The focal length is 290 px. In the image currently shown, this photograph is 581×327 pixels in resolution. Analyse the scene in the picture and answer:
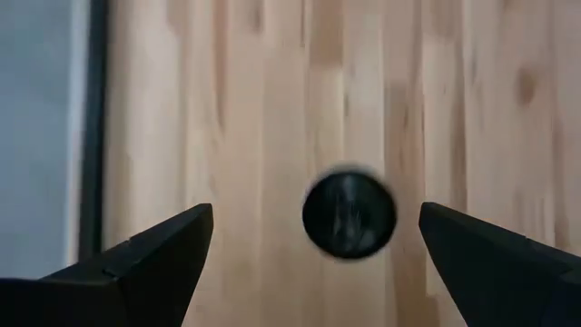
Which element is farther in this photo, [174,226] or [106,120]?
[106,120]

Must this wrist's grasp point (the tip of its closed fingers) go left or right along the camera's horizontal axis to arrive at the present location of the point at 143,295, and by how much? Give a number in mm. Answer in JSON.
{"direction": "left", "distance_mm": 44}

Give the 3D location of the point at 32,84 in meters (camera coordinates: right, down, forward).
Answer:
(-0.314, -0.099, 0.351)

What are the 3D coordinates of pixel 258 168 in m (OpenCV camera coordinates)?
(-0.038, 0.003, 0.330)

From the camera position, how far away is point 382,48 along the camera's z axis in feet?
1.075

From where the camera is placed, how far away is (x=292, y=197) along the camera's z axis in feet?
1.071

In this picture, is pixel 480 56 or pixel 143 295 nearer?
pixel 143 295

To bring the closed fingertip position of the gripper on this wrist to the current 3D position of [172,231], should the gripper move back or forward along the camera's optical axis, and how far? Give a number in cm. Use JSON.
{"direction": "back", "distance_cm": 2.9}

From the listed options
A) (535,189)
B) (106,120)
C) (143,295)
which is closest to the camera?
(143,295)

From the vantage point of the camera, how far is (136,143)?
339 millimetres

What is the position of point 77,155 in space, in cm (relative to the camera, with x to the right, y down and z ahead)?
(-24.3, -1.2, 33.0)

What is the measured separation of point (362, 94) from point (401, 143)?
6.9 cm

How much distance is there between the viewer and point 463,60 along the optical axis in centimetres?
32.1

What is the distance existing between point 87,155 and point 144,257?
0.333m

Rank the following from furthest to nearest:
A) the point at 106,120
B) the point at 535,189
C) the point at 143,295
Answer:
1. the point at 106,120
2. the point at 535,189
3. the point at 143,295

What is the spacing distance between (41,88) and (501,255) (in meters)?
0.465

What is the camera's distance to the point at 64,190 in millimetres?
339

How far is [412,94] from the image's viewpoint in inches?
12.72

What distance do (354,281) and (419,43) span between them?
272 mm

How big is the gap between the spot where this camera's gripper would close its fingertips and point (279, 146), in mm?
226

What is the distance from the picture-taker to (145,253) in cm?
6.7

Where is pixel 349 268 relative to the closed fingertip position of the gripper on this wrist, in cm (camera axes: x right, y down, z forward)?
(5.2, 9.2, 21.0)

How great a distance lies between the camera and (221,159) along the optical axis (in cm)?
33.3

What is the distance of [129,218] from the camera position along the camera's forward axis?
0.336m

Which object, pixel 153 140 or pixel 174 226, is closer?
pixel 174 226

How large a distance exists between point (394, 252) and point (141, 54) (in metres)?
0.368

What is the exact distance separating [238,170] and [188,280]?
0.248 m
